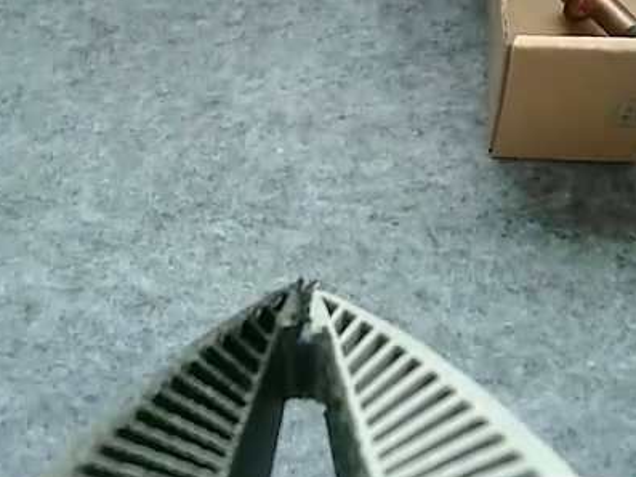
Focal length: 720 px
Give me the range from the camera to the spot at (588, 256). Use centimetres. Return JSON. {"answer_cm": 20.8}
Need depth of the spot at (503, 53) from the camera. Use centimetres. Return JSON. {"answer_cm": 18.9}
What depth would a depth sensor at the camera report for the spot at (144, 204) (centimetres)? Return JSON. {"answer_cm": 23.3}
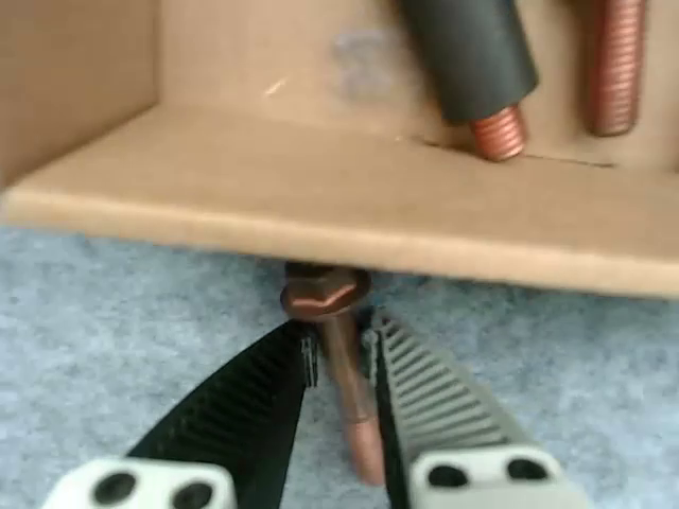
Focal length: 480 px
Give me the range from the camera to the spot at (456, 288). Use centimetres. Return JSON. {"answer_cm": 11.4}
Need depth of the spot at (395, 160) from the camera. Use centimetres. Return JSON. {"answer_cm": 9.0}
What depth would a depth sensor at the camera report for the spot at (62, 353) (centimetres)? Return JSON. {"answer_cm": 12.7}
